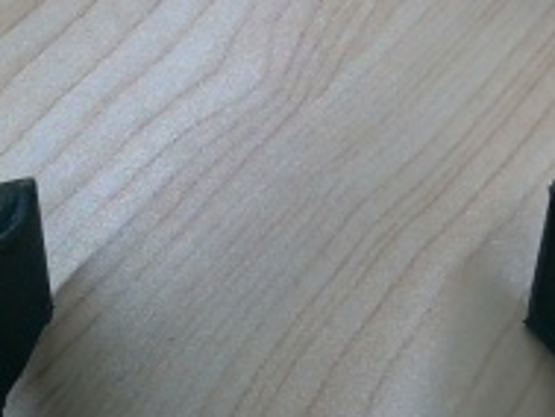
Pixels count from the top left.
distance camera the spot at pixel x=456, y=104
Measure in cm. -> It's roughly 12.4 centimetres from the lens.
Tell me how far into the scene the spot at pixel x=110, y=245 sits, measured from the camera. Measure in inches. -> It's 4.3 inches away.
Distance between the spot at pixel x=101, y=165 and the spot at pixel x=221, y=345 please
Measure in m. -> Roughly 0.040 metres.
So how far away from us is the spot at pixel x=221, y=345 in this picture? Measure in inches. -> 4.0 inches, roughly.
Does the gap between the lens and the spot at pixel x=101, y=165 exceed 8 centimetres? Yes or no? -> yes
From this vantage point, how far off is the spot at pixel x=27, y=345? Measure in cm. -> Approximately 8.4 centimetres.
